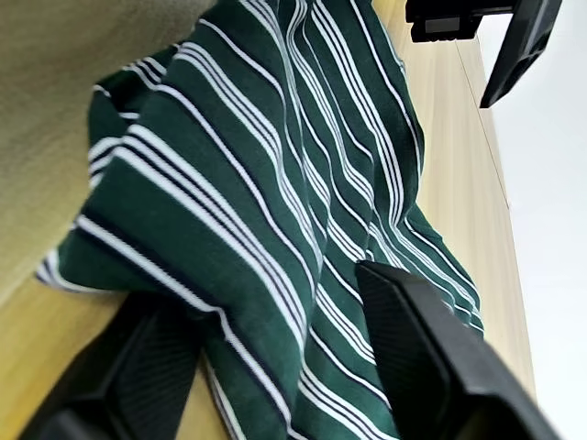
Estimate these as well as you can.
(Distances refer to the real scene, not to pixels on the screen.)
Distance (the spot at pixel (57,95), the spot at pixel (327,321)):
0.13 m.
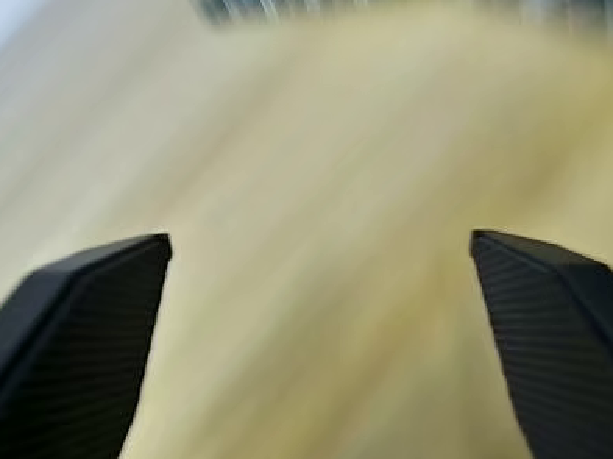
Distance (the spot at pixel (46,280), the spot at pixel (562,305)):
0.07 m.
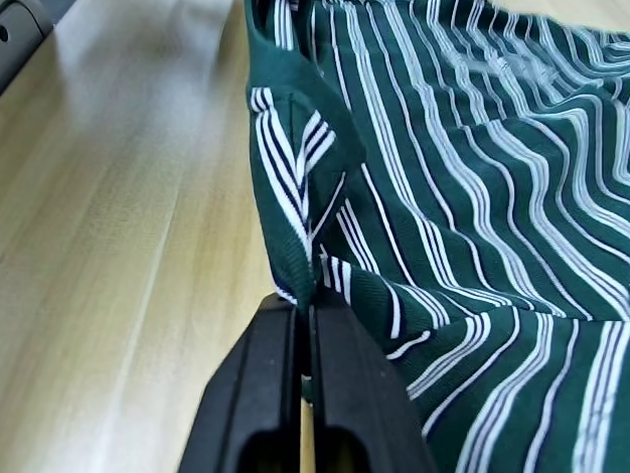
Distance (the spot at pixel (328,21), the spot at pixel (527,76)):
0.17 m.
